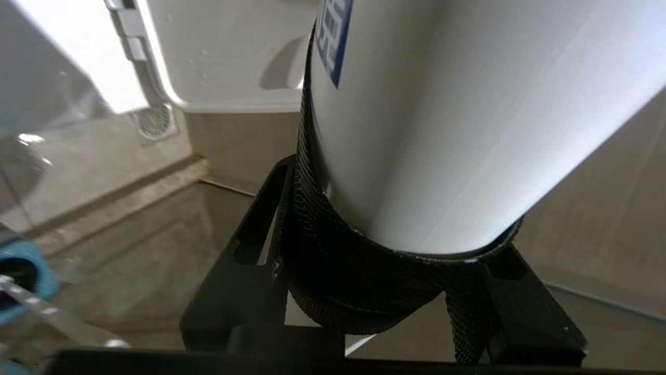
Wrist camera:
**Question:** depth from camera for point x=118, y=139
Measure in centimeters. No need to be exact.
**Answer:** The distance between the lens and point x=118, y=139 is 70 cm.

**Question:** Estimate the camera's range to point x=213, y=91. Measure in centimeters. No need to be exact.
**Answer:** The range from the camera to point x=213, y=91 is 29 cm.

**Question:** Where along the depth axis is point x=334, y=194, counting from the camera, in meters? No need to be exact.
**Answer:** Looking through the camera, point x=334, y=194 is about 0.07 m away.

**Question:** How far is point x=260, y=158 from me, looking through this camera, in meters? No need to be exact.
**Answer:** The z-distance from the camera to point x=260, y=158 is 0.75 m.

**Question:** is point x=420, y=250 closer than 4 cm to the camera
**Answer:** no

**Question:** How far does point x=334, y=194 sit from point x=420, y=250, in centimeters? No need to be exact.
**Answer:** The distance from point x=420, y=250 to point x=334, y=194 is 2 cm.

